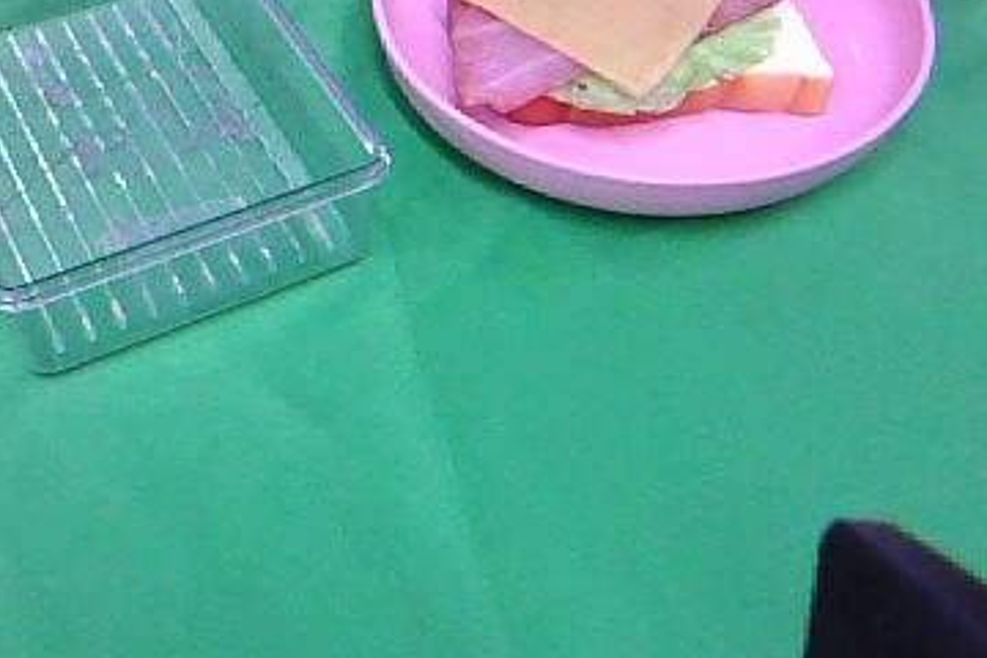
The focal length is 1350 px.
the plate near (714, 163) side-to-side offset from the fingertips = 0.141 meters right.
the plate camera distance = 0.498 meters.
